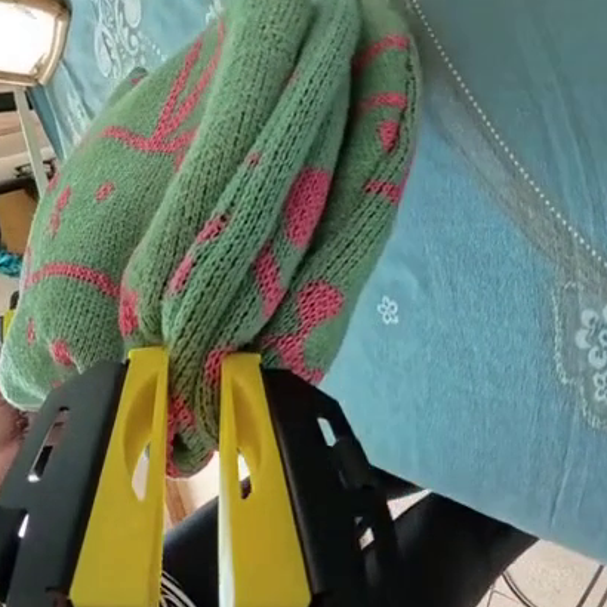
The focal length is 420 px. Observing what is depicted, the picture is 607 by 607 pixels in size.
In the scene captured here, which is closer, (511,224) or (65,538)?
(65,538)

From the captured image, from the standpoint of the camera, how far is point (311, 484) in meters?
0.08

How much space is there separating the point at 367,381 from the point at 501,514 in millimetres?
147

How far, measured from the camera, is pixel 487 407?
26.3 cm

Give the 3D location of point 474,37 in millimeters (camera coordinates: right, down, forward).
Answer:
(99, -142, 197)

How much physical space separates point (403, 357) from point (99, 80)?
24.65 inches

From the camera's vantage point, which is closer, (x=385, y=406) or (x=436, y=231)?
(x=436, y=231)

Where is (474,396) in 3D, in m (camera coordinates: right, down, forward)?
(0.117, 0.058, 0.269)

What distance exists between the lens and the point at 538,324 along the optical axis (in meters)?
0.22

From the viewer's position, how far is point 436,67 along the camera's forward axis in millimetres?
220

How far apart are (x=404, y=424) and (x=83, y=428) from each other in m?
0.29

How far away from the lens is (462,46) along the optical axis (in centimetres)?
20.4

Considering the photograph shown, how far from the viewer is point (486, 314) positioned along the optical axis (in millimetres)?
249

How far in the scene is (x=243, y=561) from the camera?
0.06 m

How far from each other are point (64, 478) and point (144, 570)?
25 millimetres

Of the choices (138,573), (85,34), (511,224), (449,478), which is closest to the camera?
(138,573)

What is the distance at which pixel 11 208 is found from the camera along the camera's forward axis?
1.79 metres

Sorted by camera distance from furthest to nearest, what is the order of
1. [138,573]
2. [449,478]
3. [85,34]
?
[85,34]
[449,478]
[138,573]

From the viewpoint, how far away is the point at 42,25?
0.55 meters

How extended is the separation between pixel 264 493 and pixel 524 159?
21.2 cm

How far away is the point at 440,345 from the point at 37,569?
0.883 ft

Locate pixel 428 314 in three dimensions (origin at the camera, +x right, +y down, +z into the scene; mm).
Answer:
(85, 6, 282)
